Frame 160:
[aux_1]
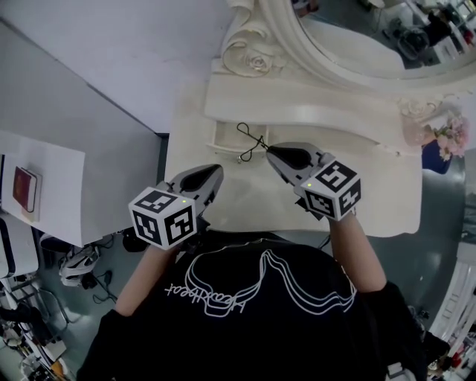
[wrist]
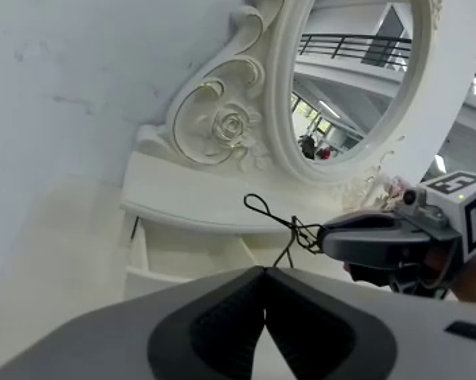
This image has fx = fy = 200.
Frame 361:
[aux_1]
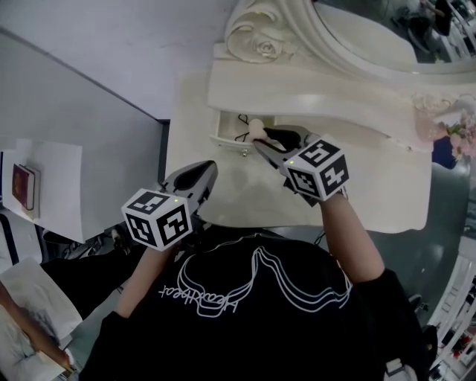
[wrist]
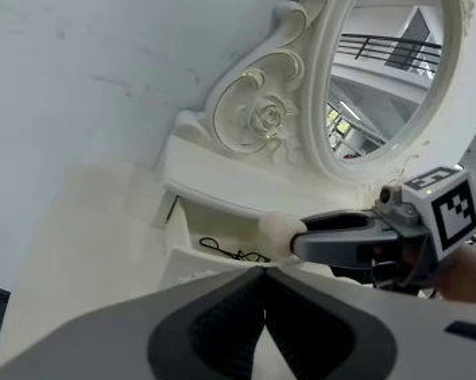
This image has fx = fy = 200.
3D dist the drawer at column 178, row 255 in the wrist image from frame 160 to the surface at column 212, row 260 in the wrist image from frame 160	5.3 centimetres.
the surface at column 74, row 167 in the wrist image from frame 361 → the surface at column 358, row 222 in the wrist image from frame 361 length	39.7 centimetres.
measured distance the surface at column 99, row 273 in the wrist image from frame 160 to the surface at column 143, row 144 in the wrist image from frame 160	18.4 centimetres.
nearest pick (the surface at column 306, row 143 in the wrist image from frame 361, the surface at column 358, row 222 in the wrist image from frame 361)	The surface at column 358, row 222 in the wrist image from frame 361.
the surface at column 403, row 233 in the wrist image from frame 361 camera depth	15.1 centimetres.
